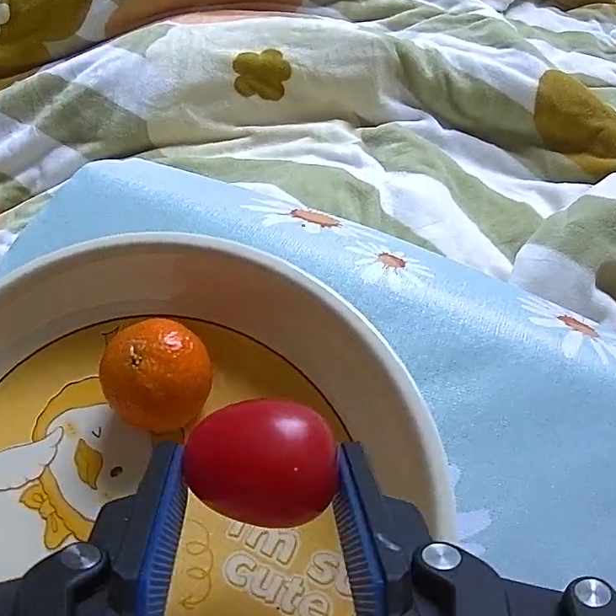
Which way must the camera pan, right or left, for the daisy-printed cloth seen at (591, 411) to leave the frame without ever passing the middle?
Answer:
Left
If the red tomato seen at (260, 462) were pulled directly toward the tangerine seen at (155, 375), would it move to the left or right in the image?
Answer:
Left
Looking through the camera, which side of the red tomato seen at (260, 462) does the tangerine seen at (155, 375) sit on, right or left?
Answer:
Left
